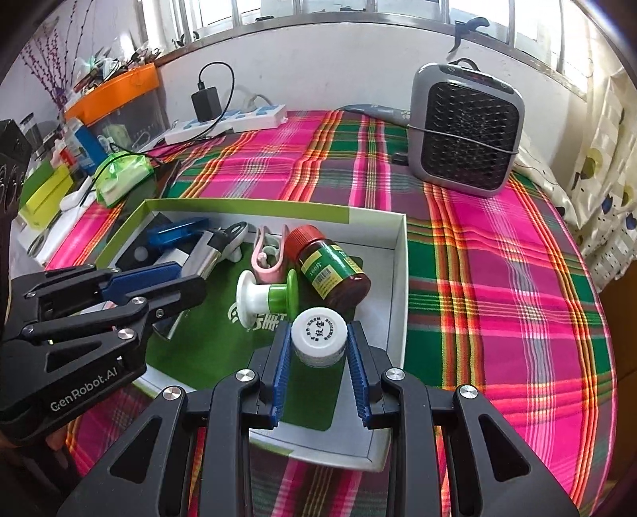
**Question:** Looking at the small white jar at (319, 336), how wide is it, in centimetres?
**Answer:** about 2.5 cm

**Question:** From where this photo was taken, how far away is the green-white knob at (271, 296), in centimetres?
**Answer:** about 12.8 cm

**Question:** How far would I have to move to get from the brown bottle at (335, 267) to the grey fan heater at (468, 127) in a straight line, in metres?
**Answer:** about 0.180 m

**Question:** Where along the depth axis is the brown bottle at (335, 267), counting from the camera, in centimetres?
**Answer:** about 12.9 cm

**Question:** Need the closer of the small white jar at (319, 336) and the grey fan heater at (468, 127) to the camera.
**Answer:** the small white jar

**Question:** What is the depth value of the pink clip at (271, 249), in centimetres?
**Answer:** about 16.3 cm

